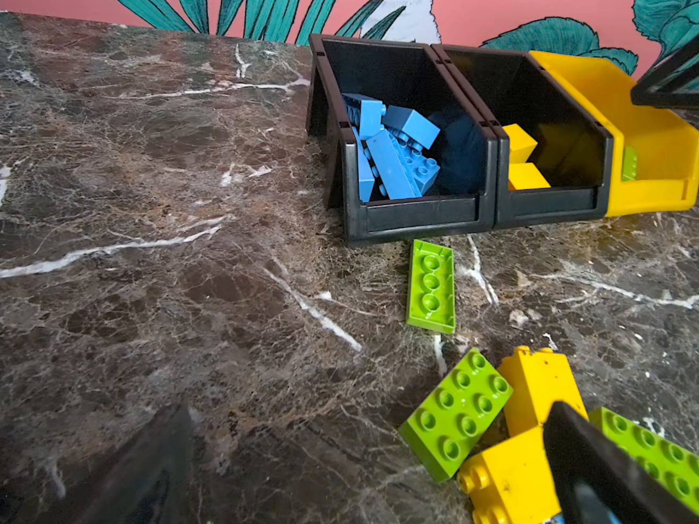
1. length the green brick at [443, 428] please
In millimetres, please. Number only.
65
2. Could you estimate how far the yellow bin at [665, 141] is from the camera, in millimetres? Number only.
371
